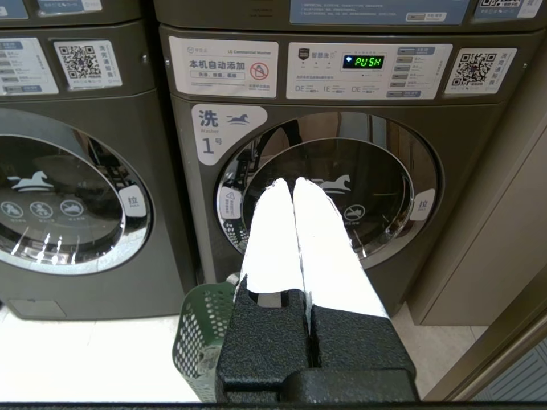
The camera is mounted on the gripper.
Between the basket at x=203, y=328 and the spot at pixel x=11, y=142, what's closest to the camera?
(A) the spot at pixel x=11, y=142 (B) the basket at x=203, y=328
(A) the spot at pixel x=11, y=142
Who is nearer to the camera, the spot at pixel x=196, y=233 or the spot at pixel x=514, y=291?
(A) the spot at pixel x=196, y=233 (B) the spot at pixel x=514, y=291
(A) the spot at pixel x=196, y=233
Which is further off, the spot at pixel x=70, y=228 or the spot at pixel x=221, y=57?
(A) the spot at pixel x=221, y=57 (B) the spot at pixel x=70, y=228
(B) the spot at pixel x=70, y=228
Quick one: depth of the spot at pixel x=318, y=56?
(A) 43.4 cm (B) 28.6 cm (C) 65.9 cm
(C) 65.9 cm
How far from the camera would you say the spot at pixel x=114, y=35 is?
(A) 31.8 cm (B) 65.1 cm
(B) 65.1 cm
